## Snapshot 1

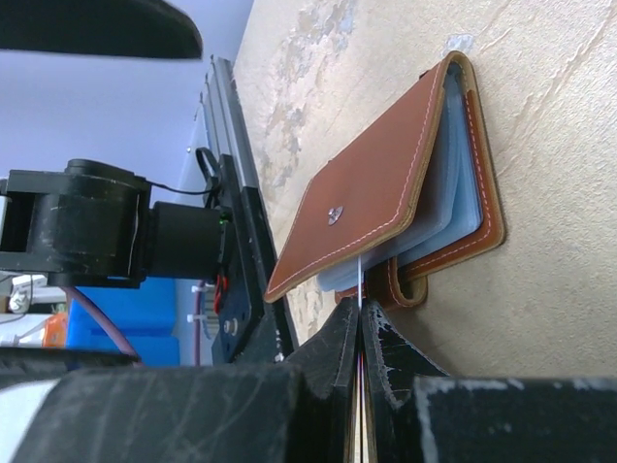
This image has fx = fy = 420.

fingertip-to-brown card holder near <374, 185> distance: 44 mm
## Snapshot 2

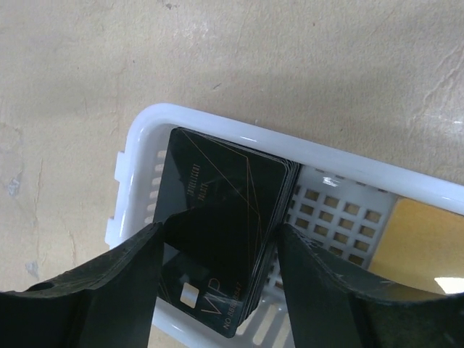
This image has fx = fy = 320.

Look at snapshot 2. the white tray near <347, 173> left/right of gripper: Right
